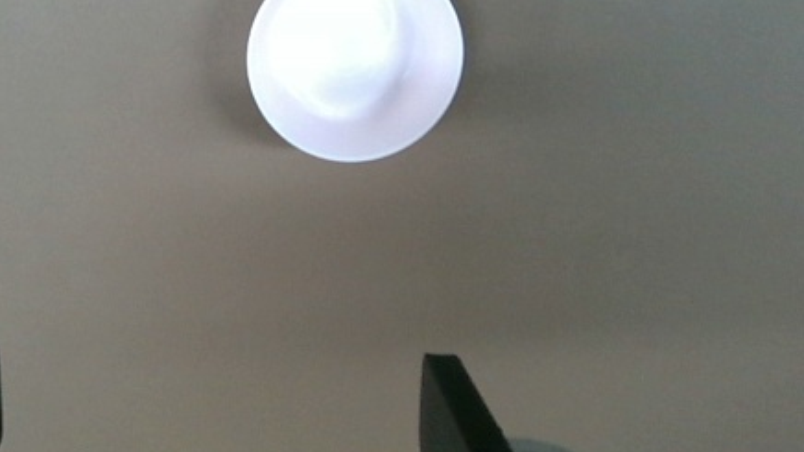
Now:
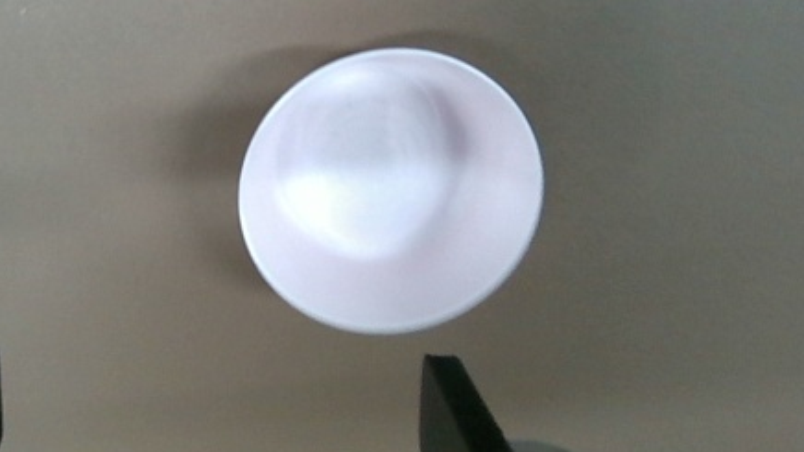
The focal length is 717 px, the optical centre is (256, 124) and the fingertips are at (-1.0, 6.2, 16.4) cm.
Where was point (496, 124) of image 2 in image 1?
[433, 16]
